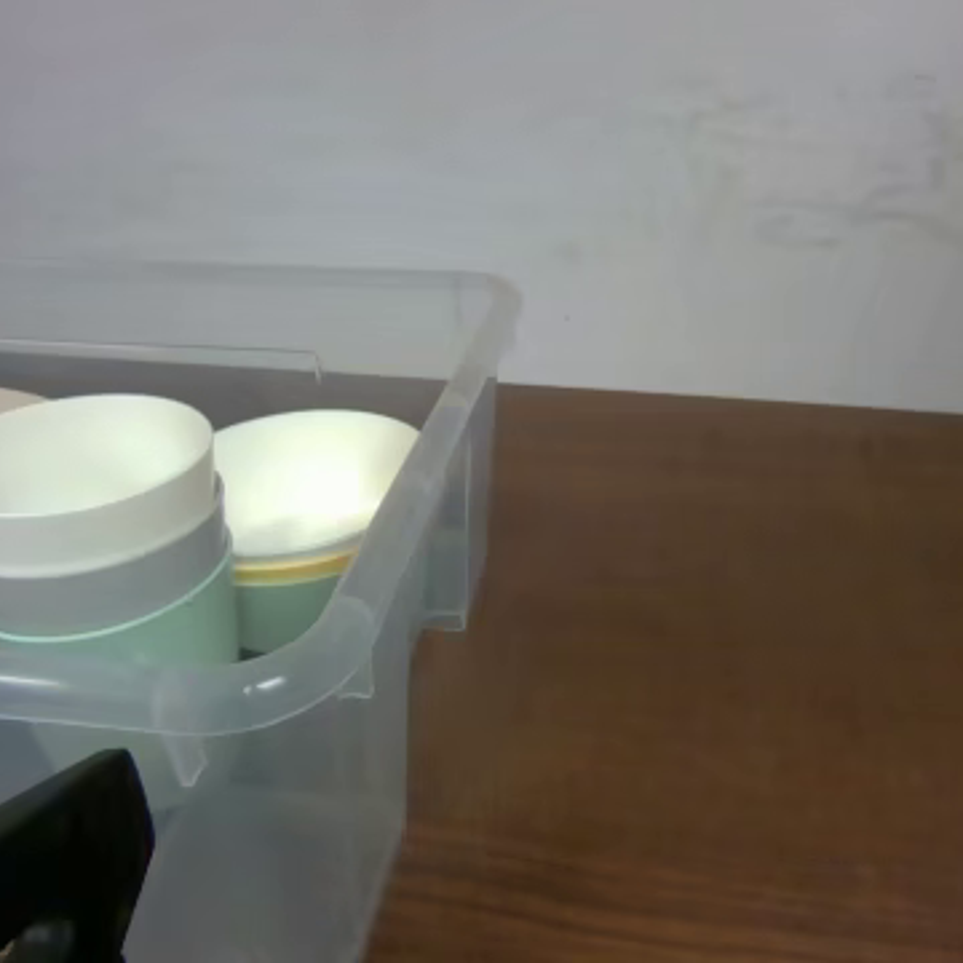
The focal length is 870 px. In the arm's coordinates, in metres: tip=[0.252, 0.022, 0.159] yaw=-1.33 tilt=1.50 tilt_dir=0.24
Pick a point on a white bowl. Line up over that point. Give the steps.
White bowl: pixel (70, 482)
Where the gripper would land: below the picture
Gap right in the picture ~ -0.150 m
Gap up in the picture ~ 0.164 m
Picture right, in the arm's axes = (cos(yaw), sin(yaw)) = (cos(-1.33), sin(-1.33)) = (0.238, -0.971)
Picture up, in the arm's axes = (-sin(yaw), cos(yaw)) = (0.971, 0.238)
Move = gap right * picture right + gap up * picture up = -0.150 * (0.238, -0.971) + 0.164 * (0.971, 0.238) = (0.124, 0.185) m
Goal = tip + move = (0.252, 0.022) + (0.124, 0.185) = (0.376, 0.207) m
Distance to move = sqrt(0.124**2 + 0.185**2) = 0.223 m
Lined up before the move (within 0.02 m)? 0.223 >= 0.02, so no
